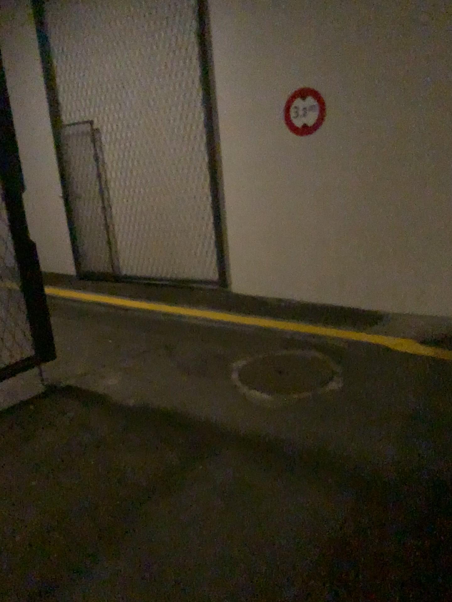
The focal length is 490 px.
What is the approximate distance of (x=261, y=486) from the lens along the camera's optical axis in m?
2.26

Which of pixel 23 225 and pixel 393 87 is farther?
pixel 393 87

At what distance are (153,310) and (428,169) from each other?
9.09 ft

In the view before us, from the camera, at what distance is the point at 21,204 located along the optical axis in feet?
10.6

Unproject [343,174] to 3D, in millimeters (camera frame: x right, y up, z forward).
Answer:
(1038, 1054, 4316)

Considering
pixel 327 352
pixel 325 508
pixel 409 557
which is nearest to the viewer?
pixel 409 557

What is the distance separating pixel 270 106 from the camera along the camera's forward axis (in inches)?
178

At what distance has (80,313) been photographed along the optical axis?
16.4 feet

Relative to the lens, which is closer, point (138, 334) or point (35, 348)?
point (35, 348)

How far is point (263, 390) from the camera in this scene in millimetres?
3178

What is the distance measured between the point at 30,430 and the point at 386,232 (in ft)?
10.3

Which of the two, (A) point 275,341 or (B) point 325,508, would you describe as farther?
(A) point 275,341

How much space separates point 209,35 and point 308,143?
4.73 feet

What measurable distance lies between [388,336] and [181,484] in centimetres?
222

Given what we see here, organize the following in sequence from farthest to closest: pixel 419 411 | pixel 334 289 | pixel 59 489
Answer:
pixel 334 289, pixel 419 411, pixel 59 489

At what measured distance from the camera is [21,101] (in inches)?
124

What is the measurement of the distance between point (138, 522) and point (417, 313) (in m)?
3.05

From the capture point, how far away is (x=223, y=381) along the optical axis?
11.0 ft

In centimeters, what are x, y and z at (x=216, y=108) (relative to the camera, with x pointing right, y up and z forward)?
(-8, 183, 485)

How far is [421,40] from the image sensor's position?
3723 millimetres

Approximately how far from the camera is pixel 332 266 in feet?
15.1

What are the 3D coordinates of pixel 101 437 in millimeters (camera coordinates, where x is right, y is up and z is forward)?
(-688, -796, 2746)

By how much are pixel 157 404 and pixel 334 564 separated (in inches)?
60.9
